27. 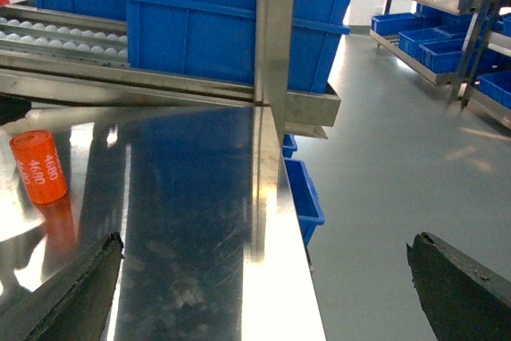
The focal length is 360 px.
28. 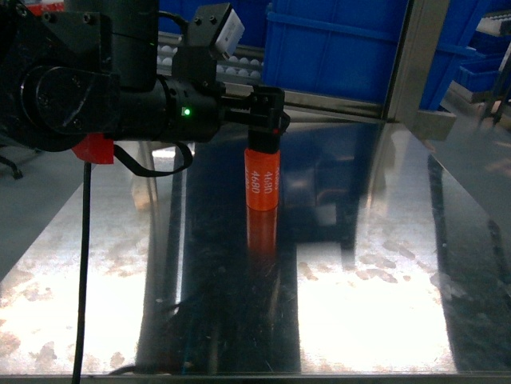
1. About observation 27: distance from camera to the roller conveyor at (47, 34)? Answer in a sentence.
I'd say 102.7 centimeters.
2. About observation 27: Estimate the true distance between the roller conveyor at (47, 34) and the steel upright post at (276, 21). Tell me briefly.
~72.8 centimeters
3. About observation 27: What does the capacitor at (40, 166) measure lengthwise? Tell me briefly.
Roughly 9.3 centimeters at its longest.
